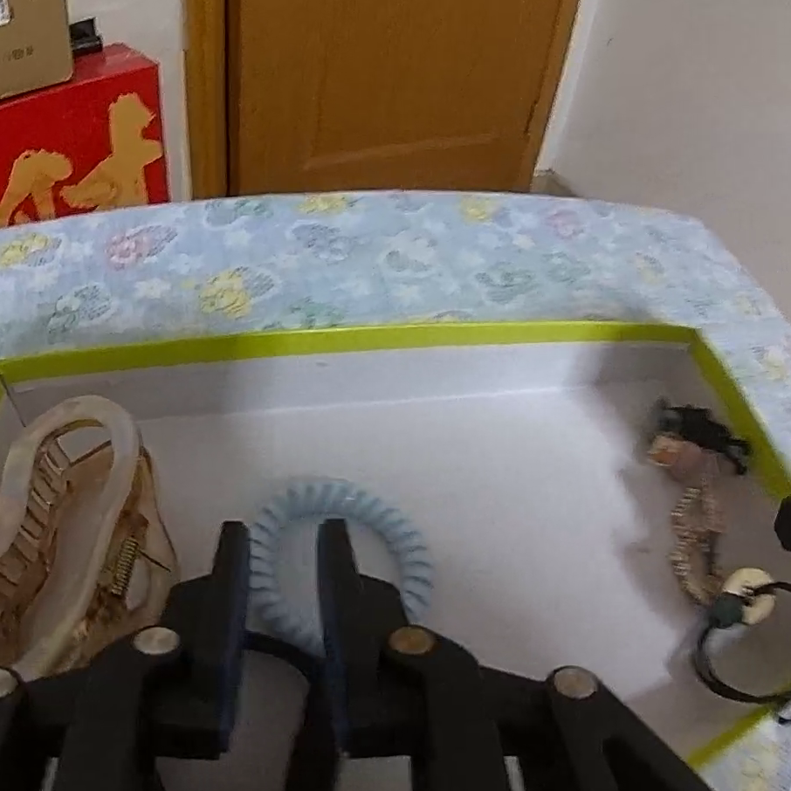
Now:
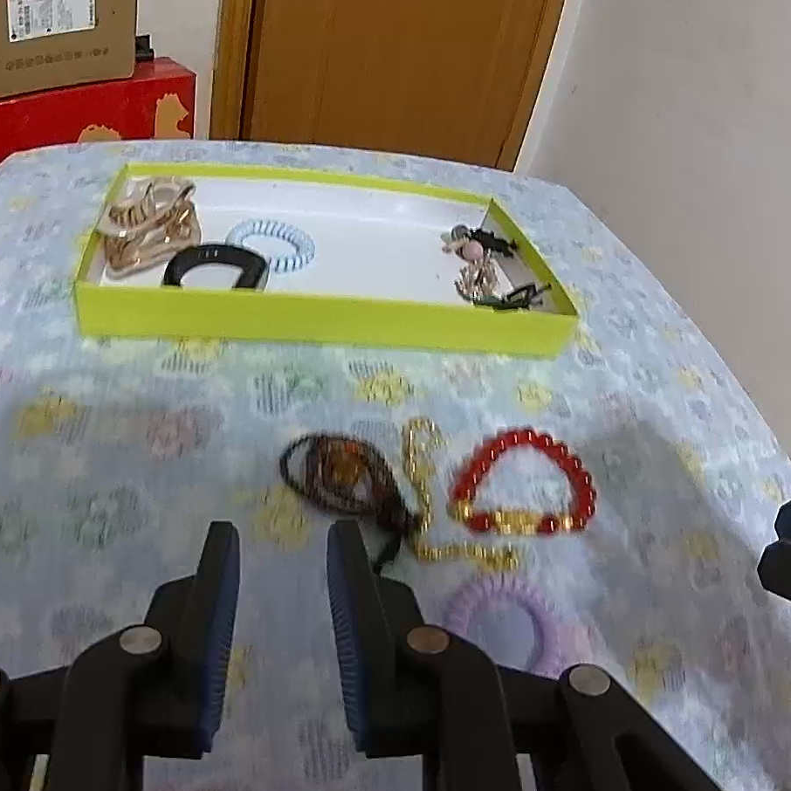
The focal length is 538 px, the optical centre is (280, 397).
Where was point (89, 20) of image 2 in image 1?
[0, 13]
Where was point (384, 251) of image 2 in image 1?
[557, 497]
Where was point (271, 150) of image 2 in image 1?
[290, 211]
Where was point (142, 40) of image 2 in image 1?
[83, 26]
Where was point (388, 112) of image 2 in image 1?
[407, 80]
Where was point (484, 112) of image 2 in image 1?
[513, 70]
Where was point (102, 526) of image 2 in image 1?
out of view
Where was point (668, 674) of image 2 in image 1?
out of view
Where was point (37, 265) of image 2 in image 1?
out of view
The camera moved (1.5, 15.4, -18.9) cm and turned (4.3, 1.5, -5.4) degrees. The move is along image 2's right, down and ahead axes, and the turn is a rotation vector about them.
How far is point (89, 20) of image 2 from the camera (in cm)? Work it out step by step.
Match in image 1: (0, 13)
Lens distortion: too large to triangulate
Depth ≈ 61.0 cm
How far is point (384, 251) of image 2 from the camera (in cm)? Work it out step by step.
Match in image 1: (557, 497)
Lens distortion: too large to triangulate
Depth ≈ 35.2 cm
